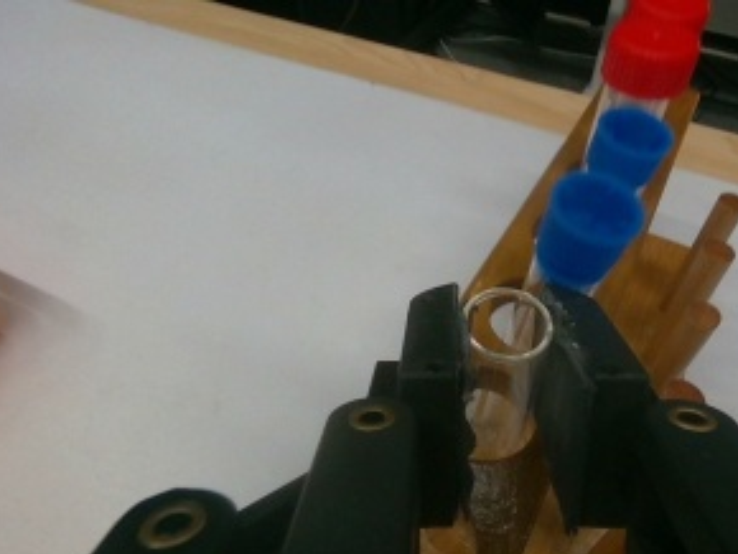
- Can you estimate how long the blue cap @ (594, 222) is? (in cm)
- 1.7 cm
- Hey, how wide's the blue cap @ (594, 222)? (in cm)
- 1.2 cm
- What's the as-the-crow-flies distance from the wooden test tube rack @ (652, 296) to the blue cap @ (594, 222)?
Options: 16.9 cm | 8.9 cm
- 16.9 cm
